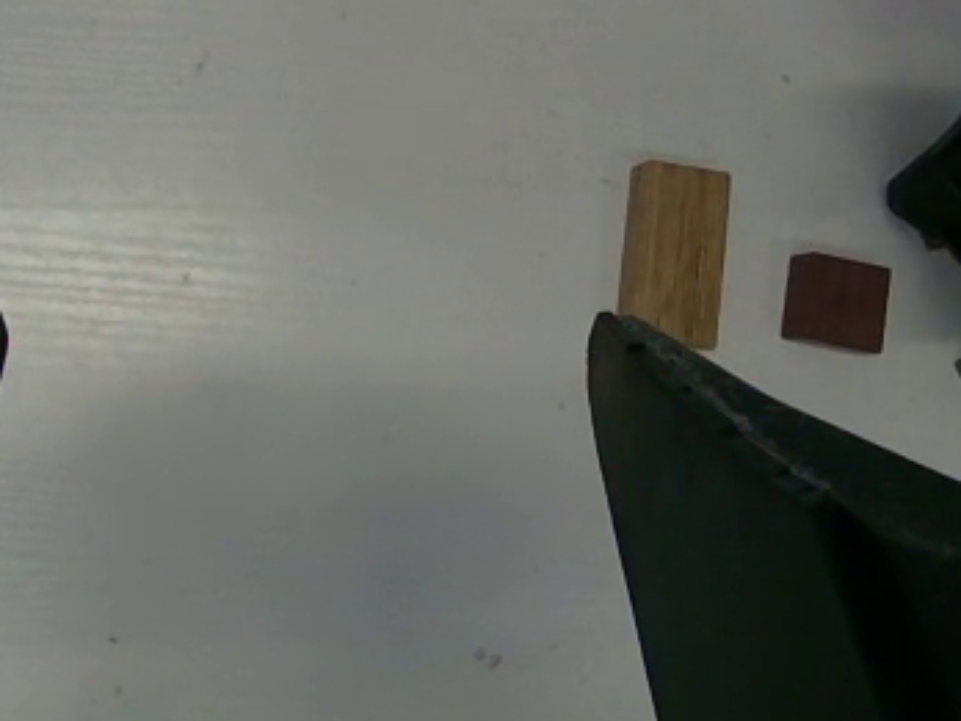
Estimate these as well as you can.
Would the dark red block at x=838, y=296 survive a crop that discards the right half of the image?
A. no
B. yes
Answer:
A. no
To open up the sideways distance to the dark red block at x=838, y=296, should the arm shift left or right as seen by the wrist camera?
A. right
B. left
Answer:
B. left
